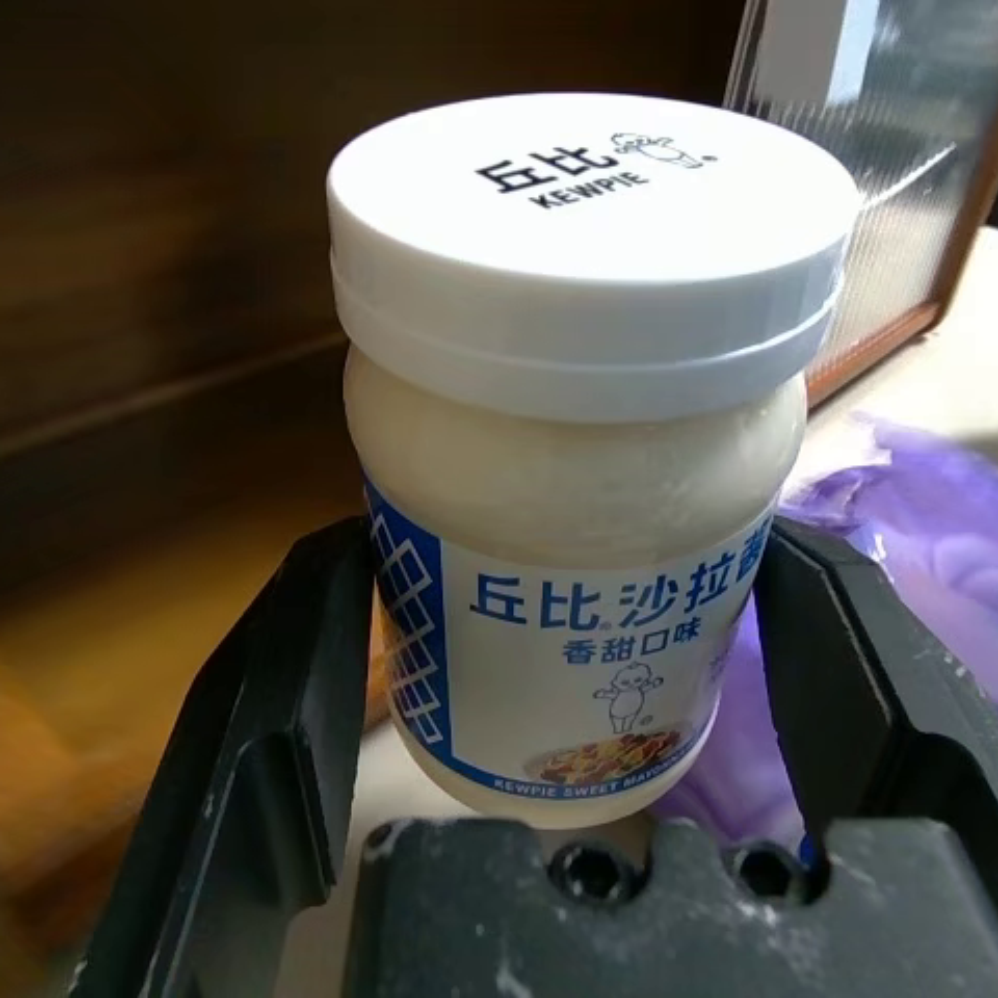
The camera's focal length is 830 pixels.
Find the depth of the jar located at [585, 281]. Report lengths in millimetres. 64 millimetres
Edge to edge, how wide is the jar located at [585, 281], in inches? 2 inches
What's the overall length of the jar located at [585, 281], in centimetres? 10 centimetres
